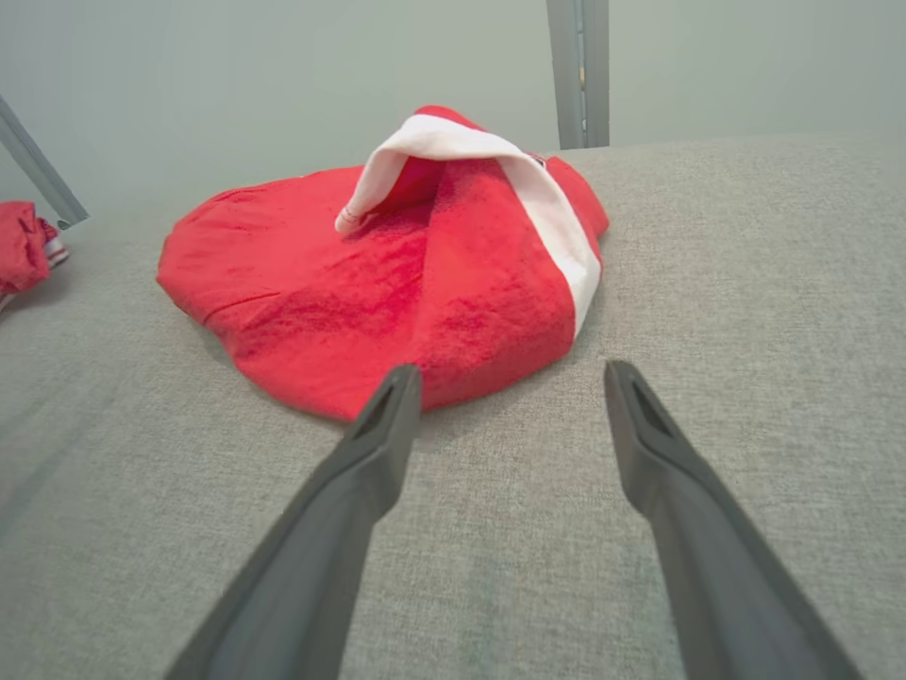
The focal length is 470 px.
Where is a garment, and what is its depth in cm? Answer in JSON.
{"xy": [315, 284], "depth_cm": 21.1}
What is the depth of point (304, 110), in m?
0.716
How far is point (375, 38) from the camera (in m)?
0.633
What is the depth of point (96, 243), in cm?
41.6
